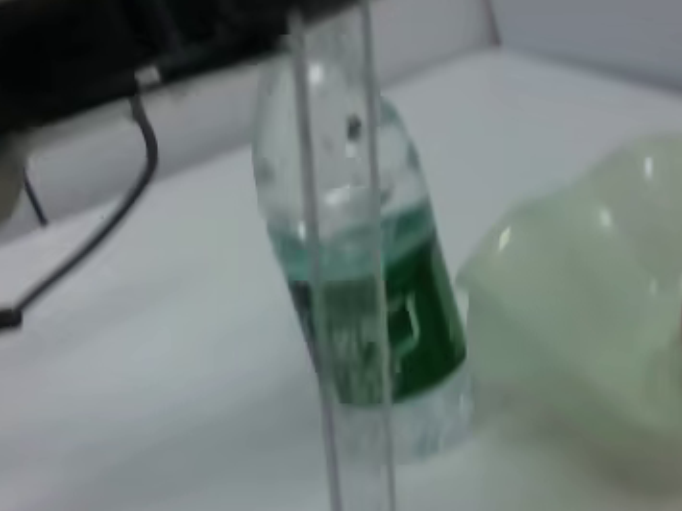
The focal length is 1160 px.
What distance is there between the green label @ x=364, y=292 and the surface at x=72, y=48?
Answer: 154 millimetres
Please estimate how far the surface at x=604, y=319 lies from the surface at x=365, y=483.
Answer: 119 millimetres
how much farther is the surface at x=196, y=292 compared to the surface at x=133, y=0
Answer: 360 millimetres
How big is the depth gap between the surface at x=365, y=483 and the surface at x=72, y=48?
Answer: 151 millimetres
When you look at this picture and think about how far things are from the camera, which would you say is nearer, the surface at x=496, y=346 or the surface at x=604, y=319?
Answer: the surface at x=496, y=346
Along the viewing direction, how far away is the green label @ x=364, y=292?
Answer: 401 millimetres
